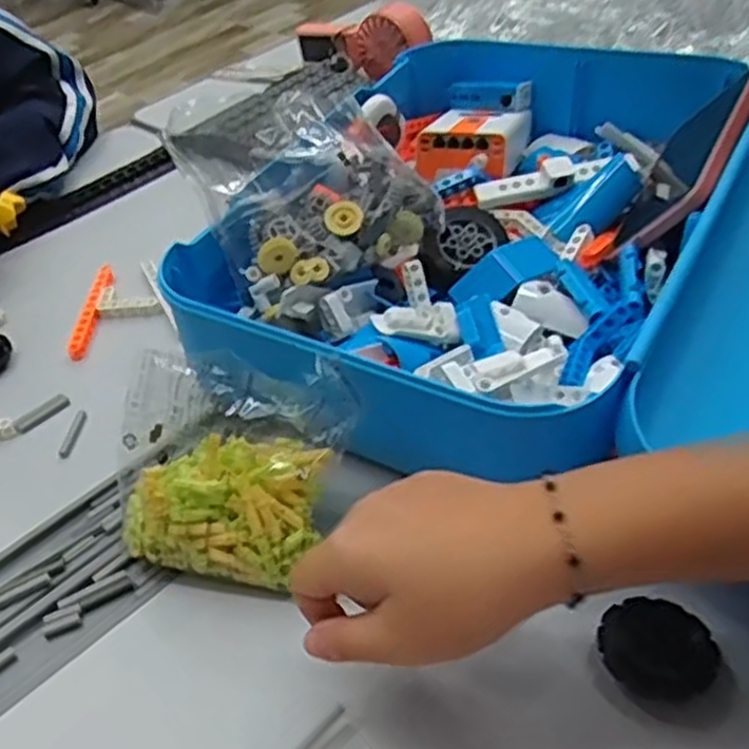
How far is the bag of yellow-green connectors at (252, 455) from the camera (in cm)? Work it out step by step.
Endpoints: (234, 355), (234, 582)
Real size ≈ 12.0 cm
Size in the image = 582 - 355 = 227 px
Focal length ≈ 830 px
Depth = focal length · real size / size in the image = 830 · 12.0 / 227 = 43.9 cm
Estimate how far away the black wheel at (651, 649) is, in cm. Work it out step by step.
Endpoints: (598, 649), (719, 649)
Real size ≈ 5.6 cm
Size in the image = 719 - 598 = 121 px
Depth = focal length · real size / size in the image = 830 · 5.6 / 121 = 38.4 cm
